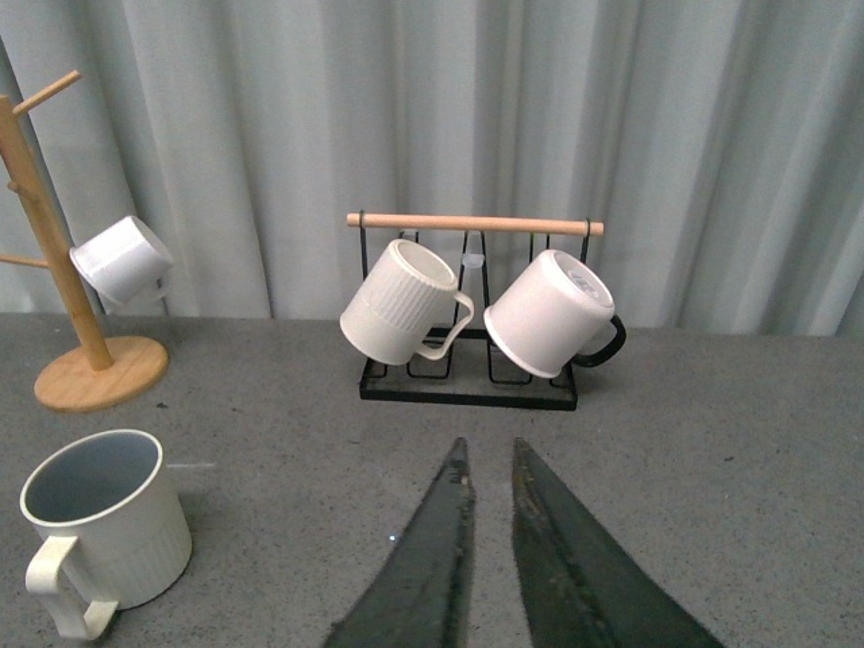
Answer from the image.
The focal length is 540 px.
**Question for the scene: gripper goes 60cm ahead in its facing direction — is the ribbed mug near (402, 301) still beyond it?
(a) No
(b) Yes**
(a)

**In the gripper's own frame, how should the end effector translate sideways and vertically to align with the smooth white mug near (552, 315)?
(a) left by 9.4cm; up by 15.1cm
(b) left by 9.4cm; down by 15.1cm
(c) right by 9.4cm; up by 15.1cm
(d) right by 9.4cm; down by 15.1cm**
(d)

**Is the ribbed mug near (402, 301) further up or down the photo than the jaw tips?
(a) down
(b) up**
(b)

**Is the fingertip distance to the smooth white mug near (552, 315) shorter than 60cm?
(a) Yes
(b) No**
(a)

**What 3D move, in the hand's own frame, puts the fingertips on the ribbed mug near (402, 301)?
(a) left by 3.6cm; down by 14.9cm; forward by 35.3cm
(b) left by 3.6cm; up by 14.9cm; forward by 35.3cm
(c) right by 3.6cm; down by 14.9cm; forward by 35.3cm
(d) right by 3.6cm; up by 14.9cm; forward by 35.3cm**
(a)

